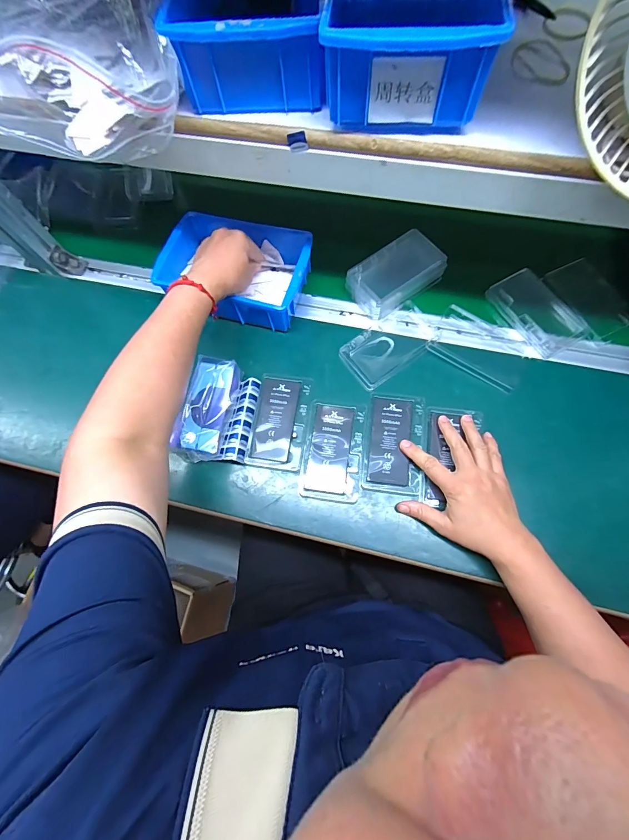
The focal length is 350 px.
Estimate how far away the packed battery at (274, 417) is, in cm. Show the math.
Edge pixels: (286, 378), (271, 469)
Real span: about 12.4 cm
Span in the image = sqrt((286 - 271)^2 + (469 - 378)^2) = 92 px
Distance = focal length * real span / span in the image = 350 * 12.4 / 92 = 47.2 cm
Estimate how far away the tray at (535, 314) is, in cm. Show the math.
Edge pixels: (501, 280), (569, 346)
Real span: about 13.4 cm
Span in the image = sqrt((569 - 501)^2 + (346 - 280)^2) = 95 px
Distance = focal length * real span / span in the image = 350 * 13.4 / 95 = 49.4 cm
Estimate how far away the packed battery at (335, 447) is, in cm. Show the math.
Edge pixels: (340, 405), (327, 501)
Real span: about 12.3 cm
Span in the image = sqrt((340 - 327)^2 + (501 - 405)^2) = 97 px
Distance = focal length * real span / span in the image = 350 * 12.3 / 97 = 44.4 cm
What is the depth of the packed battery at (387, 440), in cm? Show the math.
Edge pixels: (399, 398), (390, 494)
Real span: about 12.4 cm
Span in the image = sqrt((399 - 390)^2 + (494 - 398)^2) = 96 px
Distance = focal length * real span / span in the image = 350 * 12.4 / 96 = 45.2 cm
